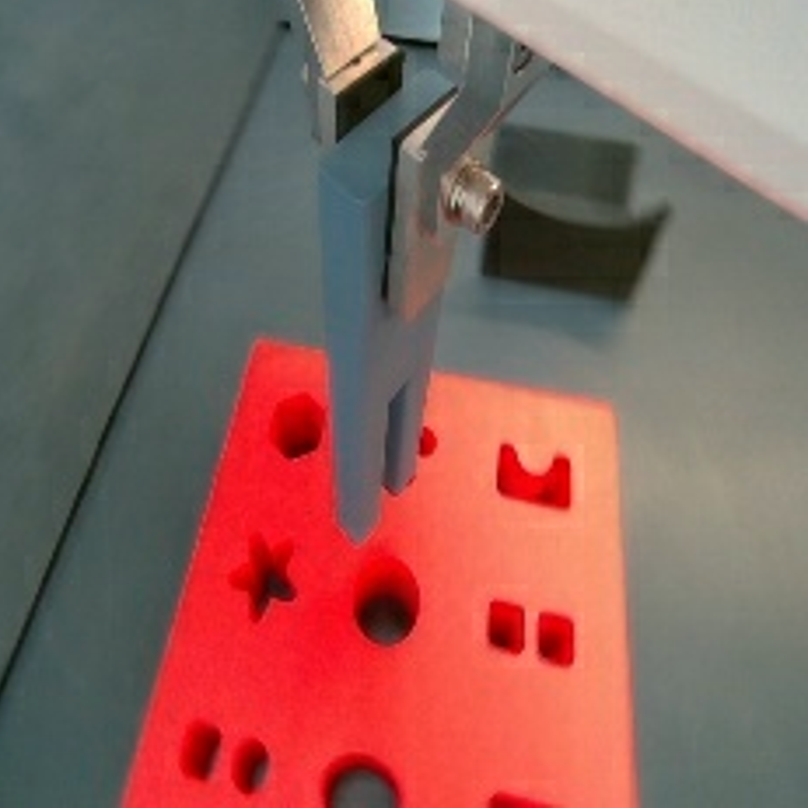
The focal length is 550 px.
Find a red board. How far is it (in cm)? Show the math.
Location: (299, 701)
Edge pixels: (190, 573), (624, 573)
Size in the image = 624 - 190 = 434 px
Real size ≈ 23.2 cm
Depth = focal length × real size / size in the image = 550 × 23.2 / 434 = 29.4 cm
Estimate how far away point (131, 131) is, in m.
0.415
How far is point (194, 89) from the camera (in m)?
0.478
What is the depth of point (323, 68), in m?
0.118
